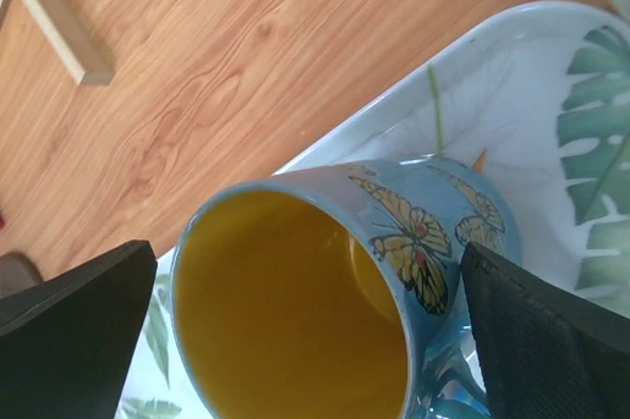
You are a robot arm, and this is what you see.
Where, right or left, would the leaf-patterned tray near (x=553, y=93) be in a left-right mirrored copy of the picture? Left
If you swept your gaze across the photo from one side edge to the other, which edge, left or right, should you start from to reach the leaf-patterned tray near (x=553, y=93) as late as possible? Left
